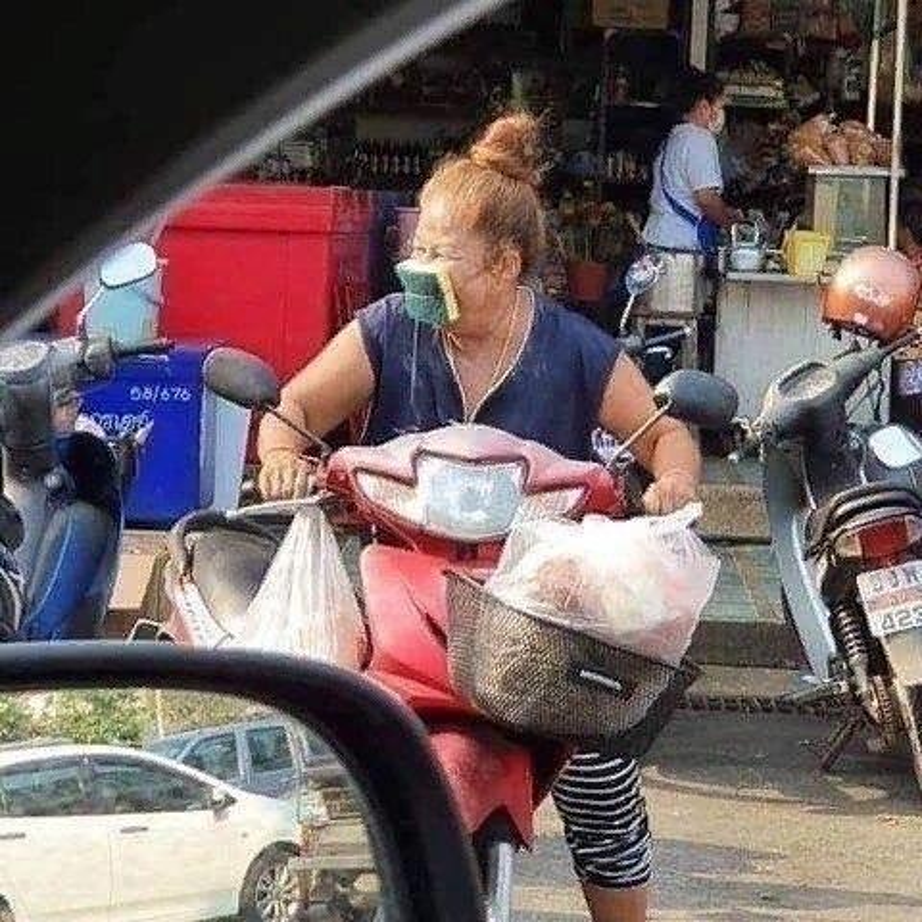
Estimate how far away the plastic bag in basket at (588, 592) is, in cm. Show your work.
Edge pixels: (485, 584), (715, 584)
Physical span ≈ 36.5 cm
Apparent span = 715 - 485 = 230 px
Focal length ≈ 3870 px
Depth = focal length × physical span / apparent span = 3870 × 36.5 / 230 = 614.2 cm
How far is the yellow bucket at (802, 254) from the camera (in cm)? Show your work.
Edge pixels: (805, 229), (805, 279)
Physical span ≈ 23.3 cm
Apparent span = 279 - 229 = 50 px
Depth = focal length × physical span / apparent span = 3870 × 23.3 / 50 = 1803.4 cm
